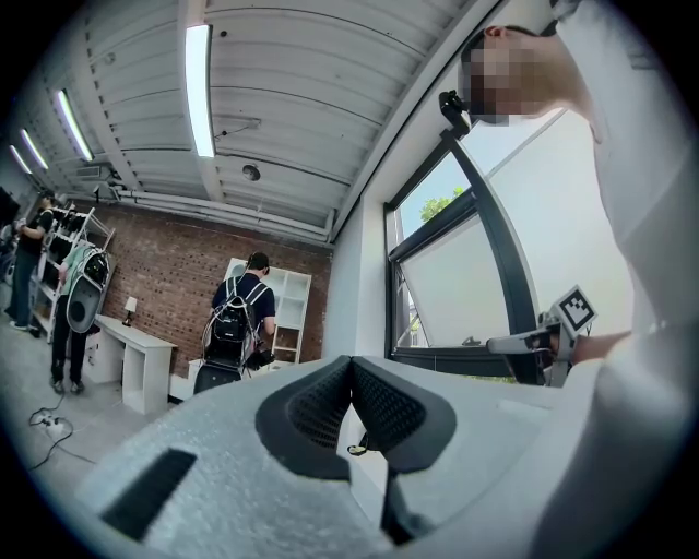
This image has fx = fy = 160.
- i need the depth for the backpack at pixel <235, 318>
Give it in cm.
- about 94.1 centimeters
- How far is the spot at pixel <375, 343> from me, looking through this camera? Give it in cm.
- about 115.4 centimeters
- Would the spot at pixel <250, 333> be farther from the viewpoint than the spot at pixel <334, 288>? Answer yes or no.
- no
